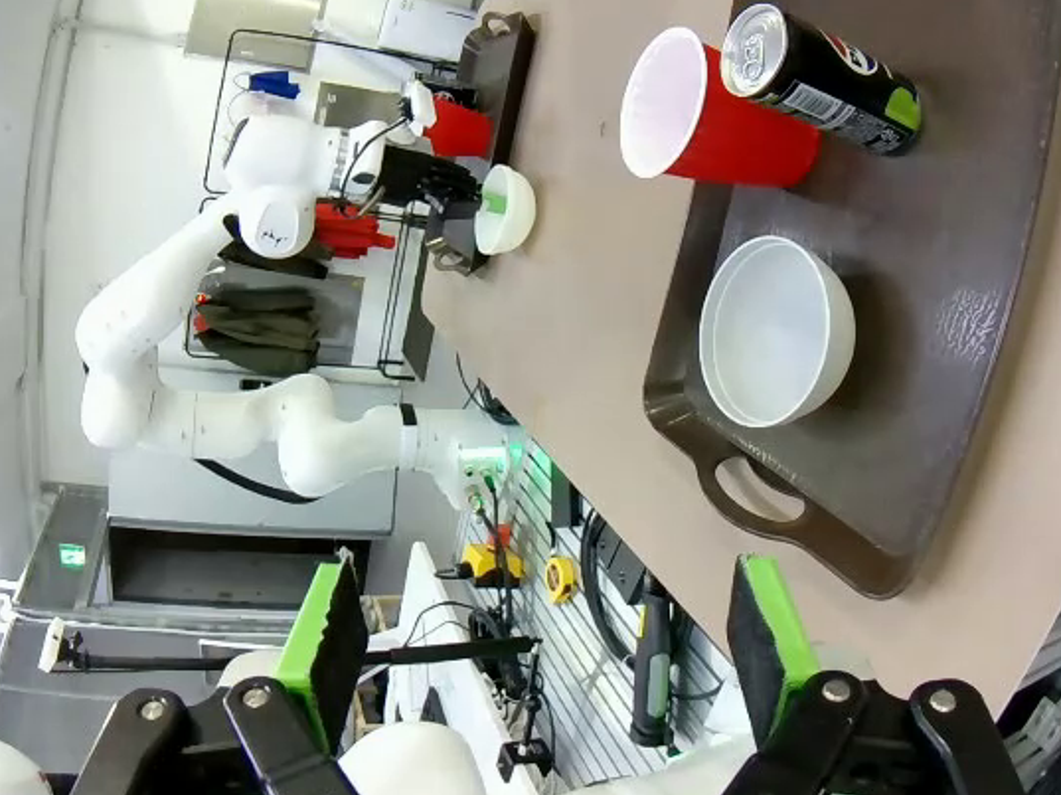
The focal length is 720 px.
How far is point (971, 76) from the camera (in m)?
0.32
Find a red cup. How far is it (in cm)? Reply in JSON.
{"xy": [686, 125], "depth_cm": 42.2}
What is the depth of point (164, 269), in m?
0.88
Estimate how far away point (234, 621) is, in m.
4.24
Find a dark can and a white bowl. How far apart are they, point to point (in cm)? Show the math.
Dark can: pixel (783, 64), depth: about 30.8 cm
White bowl: pixel (777, 317), depth: about 44.5 cm
Gap across the image: about 11.9 cm
Depth gap = 44.5 - 30.8 = 13.7 cm
Total distance = sqrt(gap across the image^2 + depth gap^2) = sqrt(11.9^2 + 13.7^2) = 18.1 cm
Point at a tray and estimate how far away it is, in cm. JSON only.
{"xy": [923, 232], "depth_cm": 35.7}
